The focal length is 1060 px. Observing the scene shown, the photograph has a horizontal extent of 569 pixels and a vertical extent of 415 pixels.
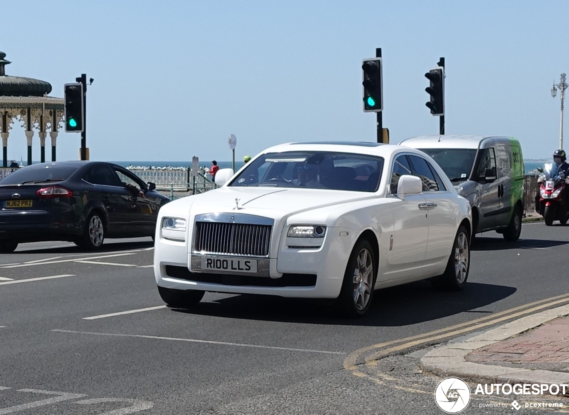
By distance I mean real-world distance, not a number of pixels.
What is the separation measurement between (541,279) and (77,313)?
631 centimetres

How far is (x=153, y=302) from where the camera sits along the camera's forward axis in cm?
1085

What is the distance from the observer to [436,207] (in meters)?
11.6

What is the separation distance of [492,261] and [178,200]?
7.38m

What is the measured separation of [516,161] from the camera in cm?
2097

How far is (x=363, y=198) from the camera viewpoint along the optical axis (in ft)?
33.6

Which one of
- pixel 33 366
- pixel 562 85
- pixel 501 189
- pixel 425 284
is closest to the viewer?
pixel 33 366

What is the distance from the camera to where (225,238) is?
31.2 feet

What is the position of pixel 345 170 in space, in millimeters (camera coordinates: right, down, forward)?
(621, -374, 10805)

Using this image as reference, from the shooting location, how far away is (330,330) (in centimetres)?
912

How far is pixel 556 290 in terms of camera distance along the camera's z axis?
40.8 feet

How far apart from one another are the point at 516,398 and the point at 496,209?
13.2 m

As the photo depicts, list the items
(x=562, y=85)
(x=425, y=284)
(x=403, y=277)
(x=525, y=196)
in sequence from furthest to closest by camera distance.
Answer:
(x=562, y=85)
(x=525, y=196)
(x=425, y=284)
(x=403, y=277)

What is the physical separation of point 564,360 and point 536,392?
894 mm

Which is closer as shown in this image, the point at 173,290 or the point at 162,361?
the point at 162,361

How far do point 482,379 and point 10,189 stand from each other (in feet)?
39.5

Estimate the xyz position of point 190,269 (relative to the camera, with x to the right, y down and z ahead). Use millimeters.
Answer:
(-854, 564, 9633)

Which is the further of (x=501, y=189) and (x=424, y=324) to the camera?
(x=501, y=189)

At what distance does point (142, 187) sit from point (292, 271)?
35.3 ft

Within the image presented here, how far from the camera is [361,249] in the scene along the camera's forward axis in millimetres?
9734

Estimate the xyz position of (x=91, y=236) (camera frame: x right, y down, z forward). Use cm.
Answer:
(-323, 48, 1772)

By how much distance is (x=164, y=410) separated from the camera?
6.02 metres

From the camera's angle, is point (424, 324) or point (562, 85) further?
point (562, 85)
